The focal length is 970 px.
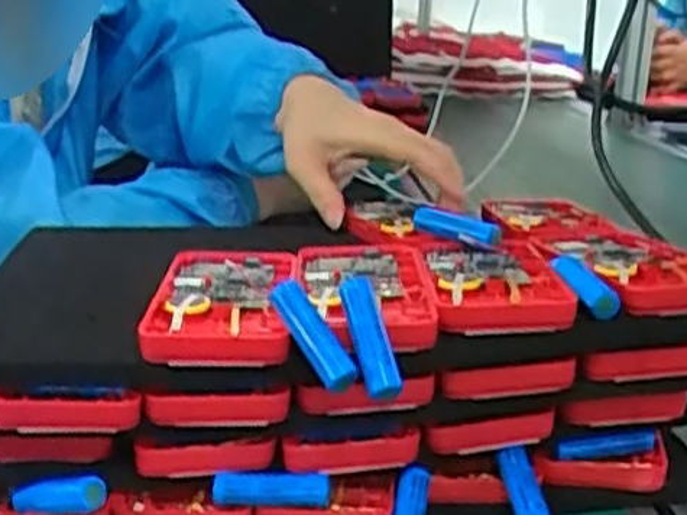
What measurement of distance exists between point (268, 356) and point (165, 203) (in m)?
0.420

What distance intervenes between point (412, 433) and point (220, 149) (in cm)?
40.4

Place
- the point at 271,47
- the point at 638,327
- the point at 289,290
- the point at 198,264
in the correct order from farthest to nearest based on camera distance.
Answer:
the point at 271,47, the point at 198,264, the point at 638,327, the point at 289,290

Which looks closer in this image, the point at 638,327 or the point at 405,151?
the point at 638,327

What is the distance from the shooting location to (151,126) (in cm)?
89.5

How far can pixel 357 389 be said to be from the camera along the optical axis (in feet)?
1.343

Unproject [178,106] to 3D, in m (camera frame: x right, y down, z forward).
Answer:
(-0.145, -0.133, 0.854)

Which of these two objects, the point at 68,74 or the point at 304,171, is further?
the point at 68,74

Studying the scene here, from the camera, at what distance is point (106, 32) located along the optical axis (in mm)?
905

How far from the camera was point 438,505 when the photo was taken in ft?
1.495

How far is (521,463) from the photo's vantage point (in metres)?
0.444

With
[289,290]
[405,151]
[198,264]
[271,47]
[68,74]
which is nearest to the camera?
[289,290]

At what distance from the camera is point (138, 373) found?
1.313 ft

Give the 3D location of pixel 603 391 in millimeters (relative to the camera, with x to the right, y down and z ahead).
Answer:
(119, 61, 443)

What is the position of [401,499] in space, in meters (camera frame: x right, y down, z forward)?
(0.026, 0.109, 0.439)

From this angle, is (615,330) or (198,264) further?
(198,264)

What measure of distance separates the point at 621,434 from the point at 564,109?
165.8 cm

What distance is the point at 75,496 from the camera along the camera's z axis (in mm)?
414

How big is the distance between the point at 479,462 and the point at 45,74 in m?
0.545

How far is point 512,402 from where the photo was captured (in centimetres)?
43.6

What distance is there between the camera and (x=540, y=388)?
1.424ft

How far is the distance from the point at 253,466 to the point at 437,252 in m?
0.163

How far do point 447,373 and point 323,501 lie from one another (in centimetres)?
7.7
